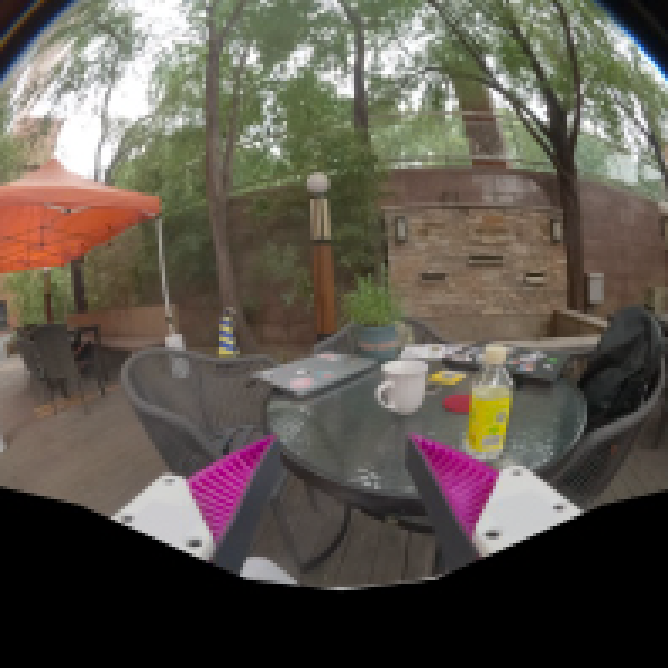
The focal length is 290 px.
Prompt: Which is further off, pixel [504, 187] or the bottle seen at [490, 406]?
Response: pixel [504, 187]

